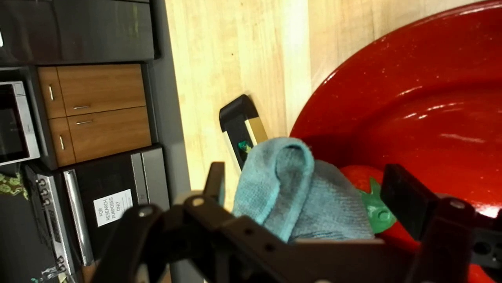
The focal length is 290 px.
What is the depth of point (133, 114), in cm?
232.0
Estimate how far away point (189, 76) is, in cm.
34.8
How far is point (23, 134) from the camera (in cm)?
194.3
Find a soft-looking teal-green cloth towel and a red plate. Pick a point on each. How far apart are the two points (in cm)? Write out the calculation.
Soft-looking teal-green cloth towel: at (297, 195), depth ~ 15.0 cm
Red plate: at (403, 108), depth ~ 18.1 cm
Gap in the image plane ~ 8.7 cm
Depth gap = 18.1 - 15.0 = 3.1 cm
Distance = sqrt(gap in the image plane**2 + depth gap**2) = sqrt(8.7**2 + 3.1**2) = 9.2 cm
